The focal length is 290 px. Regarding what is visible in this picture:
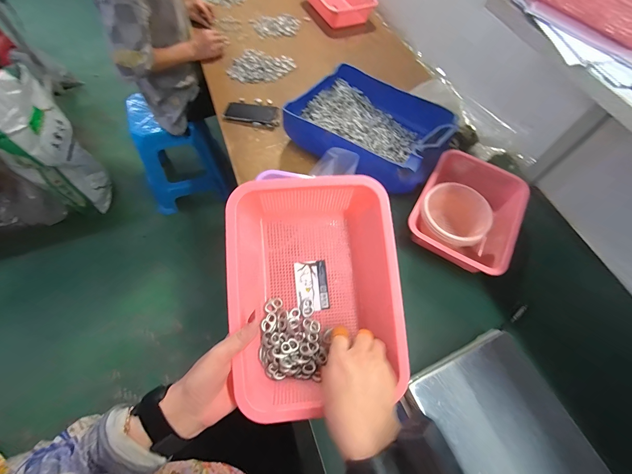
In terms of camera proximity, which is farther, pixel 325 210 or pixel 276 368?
pixel 325 210

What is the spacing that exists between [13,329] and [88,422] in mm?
1624

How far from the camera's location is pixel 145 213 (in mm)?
1490

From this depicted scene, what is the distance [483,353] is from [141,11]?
45.50 inches

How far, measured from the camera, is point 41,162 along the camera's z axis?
1.159m

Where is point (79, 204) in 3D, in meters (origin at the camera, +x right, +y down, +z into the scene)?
(-1.168, -0.162, 1.424)

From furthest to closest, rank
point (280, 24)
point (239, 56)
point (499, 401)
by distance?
point (280, 24), point (239, 56), point (499, 401)

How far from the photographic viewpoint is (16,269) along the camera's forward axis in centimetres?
139.1

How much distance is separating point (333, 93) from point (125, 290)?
54.22 inches

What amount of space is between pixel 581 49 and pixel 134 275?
1.743 metres

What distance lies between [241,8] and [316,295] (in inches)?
55.03

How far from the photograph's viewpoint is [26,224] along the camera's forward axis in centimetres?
138.4

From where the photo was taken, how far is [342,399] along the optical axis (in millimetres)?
269

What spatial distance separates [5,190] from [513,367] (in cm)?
208.7

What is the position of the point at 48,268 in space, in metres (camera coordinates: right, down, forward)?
(-1.323, 0.158, 1.430)

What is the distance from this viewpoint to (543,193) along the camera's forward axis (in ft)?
2.731

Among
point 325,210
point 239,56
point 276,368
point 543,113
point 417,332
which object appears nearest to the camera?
point 276,368

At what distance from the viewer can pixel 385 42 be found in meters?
1.168

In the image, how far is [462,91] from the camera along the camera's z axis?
3.384ft

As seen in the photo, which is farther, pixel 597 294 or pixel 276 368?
pixel 597 294

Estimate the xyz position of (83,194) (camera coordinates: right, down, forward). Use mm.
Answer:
(-1127, -207, 1400)

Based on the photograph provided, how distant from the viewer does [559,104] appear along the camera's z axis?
771mm
